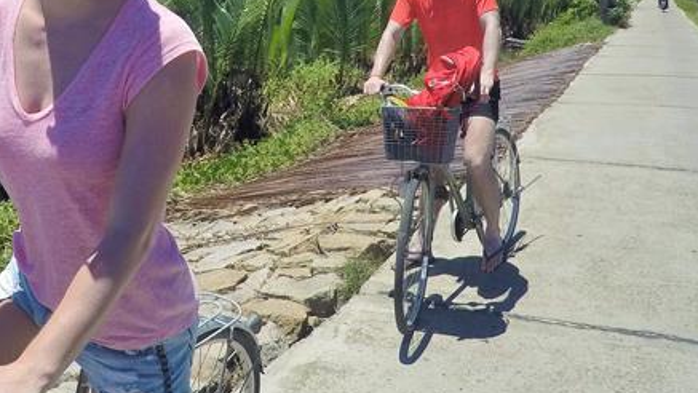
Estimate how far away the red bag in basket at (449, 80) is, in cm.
448.8
